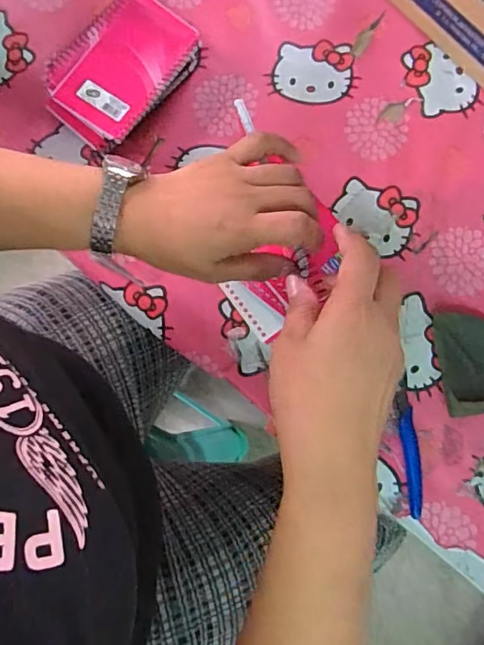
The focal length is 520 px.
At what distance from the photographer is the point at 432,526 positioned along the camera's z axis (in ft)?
1.480

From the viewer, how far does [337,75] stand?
530 mm

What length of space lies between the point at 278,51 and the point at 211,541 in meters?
0.484

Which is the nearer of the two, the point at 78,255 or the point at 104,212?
the point at 104,212

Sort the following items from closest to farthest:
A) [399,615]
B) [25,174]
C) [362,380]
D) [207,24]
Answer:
[362,380] < [25,174] < [207,24] < [399,615]

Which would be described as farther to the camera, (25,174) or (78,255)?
(78,255)

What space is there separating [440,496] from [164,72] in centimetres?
46.3

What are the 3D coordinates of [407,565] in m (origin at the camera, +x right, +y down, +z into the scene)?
(0.357, 0.526, 1.135)

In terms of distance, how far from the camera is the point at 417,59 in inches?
20.84

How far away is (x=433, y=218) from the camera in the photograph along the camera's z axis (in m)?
0.501

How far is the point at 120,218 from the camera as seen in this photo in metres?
0.335

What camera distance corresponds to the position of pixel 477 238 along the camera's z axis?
0.498 metres

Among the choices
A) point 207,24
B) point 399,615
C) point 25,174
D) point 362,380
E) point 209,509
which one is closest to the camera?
point 362,380

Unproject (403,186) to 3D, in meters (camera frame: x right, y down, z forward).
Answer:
(0.157, -0.133, 0.506)

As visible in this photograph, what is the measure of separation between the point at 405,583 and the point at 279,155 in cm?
105.3

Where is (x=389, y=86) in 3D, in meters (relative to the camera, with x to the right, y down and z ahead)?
(0.150, -0.240, 0.525)

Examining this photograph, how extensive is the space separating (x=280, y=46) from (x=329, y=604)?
19.92 inches

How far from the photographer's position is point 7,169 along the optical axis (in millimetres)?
331

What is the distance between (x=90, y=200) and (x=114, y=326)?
0.691ft

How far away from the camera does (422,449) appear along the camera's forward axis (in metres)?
0.463

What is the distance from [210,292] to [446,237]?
0.232 metres

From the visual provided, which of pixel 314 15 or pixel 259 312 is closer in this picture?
pixel 259 312

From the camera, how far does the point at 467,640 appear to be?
1.034 meters
